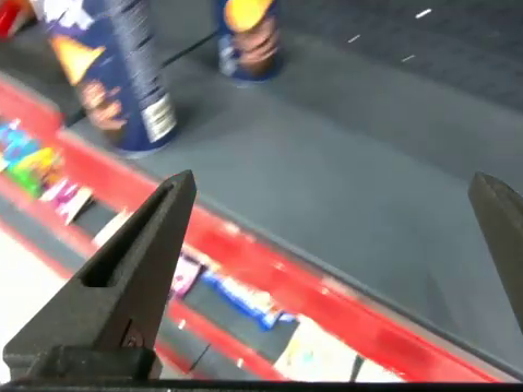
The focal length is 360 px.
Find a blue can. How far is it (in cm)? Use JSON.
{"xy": [99, 27], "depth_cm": 22.4}
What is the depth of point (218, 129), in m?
0.343
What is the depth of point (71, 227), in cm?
74.6
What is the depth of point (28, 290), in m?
1.106
